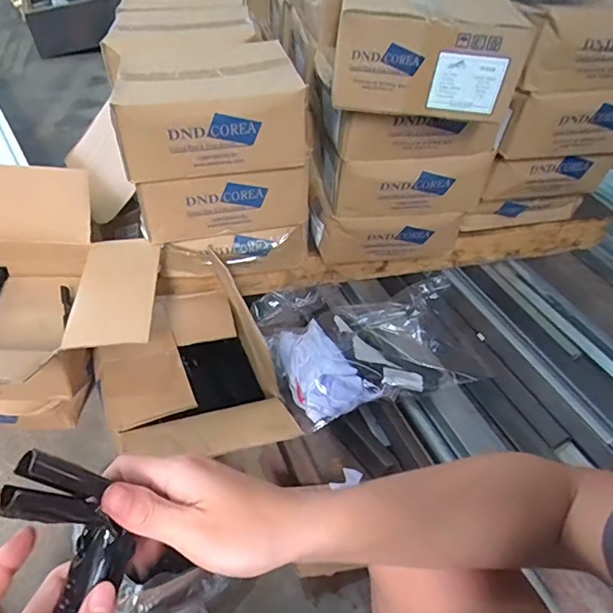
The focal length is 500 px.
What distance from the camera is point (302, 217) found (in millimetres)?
989

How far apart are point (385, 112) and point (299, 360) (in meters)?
0.461

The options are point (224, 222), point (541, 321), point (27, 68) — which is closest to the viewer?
point (224, 222)

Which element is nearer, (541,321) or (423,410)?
(423,410)

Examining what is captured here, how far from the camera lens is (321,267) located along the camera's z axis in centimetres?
114.6

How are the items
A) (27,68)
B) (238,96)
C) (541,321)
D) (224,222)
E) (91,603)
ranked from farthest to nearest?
(27,68), (541,321), (224,222), (238,96), (91,603)

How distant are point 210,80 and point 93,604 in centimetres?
77.9

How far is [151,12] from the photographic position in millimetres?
1120

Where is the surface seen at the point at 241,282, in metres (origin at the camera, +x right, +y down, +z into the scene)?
(-0.148, -0.054, 1.118)

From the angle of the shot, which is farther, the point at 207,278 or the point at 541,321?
the point at 541,321

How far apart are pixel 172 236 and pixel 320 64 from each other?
17.11 inches

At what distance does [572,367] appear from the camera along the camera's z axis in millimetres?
1125

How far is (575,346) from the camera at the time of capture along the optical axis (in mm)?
1159

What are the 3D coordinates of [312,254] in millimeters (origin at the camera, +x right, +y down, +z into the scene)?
(11, -114, 1111)

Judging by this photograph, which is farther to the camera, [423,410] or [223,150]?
[423,410]

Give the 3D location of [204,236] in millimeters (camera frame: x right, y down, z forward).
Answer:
(-197, -135, 955)

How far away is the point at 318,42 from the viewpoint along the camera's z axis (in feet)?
3.339

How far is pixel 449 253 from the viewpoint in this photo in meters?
1.244

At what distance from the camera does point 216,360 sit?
1.016m

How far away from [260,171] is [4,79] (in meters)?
1.879

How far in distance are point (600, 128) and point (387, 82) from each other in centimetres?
52.6

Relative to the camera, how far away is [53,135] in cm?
175.8

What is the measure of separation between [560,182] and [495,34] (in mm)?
536
